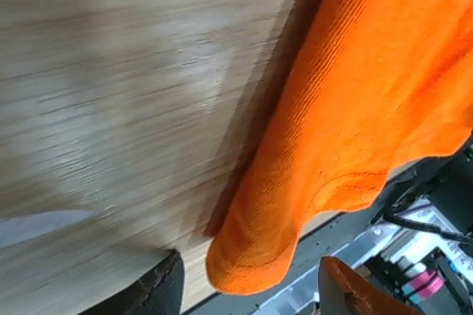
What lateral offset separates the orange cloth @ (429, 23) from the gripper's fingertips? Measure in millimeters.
Around 47 millimeters to the right.
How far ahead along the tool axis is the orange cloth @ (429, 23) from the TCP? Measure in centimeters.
The orange cloth @ (429, 23): 2.6 centimeters.
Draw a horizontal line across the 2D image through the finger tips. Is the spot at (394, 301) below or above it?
The spot at (394, 301) appears below the finger tips in the 2D image.
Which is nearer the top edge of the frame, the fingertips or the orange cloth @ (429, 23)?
The orange cloth @ (429, 23) is nearer the top of the frame than the fingertips.
